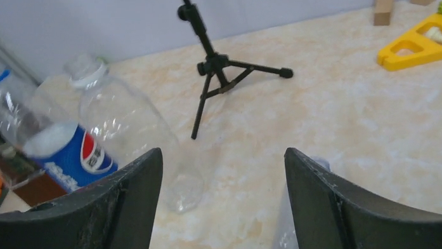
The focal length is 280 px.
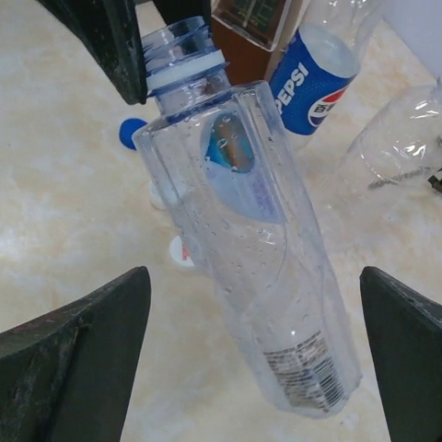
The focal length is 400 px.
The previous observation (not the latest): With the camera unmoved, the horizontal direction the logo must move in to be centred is right.
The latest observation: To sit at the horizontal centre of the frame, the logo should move left.
